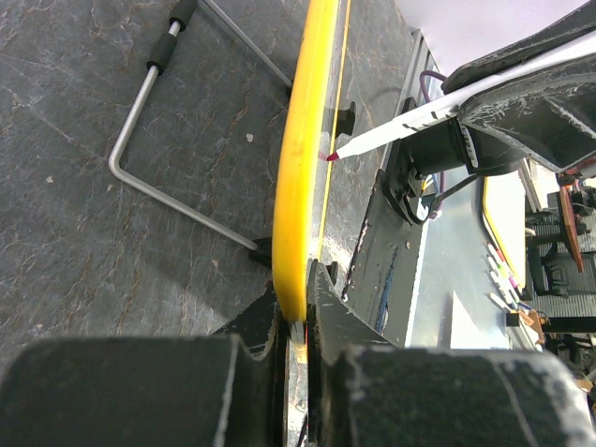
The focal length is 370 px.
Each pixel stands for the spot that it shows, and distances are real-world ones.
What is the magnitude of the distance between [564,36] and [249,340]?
181 millimetres

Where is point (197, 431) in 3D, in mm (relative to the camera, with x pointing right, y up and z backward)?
(-8, -16, -28)

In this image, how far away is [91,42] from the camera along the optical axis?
19.2 centimetres

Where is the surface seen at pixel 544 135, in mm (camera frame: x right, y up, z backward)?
(124, 44, -181)

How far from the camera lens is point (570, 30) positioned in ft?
0.508

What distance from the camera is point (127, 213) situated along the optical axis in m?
0.191

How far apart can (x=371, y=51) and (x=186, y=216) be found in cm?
37.3

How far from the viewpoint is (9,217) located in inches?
6.01

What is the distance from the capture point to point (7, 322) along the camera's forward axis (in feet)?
0.477

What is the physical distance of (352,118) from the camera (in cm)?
35.0

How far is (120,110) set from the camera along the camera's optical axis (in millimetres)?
198

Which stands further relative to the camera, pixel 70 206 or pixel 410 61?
pixel 410 61

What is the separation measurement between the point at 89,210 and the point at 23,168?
31 mm

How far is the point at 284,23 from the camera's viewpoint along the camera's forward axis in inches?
13.04

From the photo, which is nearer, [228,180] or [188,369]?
[188,369]

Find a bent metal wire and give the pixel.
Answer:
(134,115)

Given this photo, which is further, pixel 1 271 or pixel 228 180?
pixel 228 180

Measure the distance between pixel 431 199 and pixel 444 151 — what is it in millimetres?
98
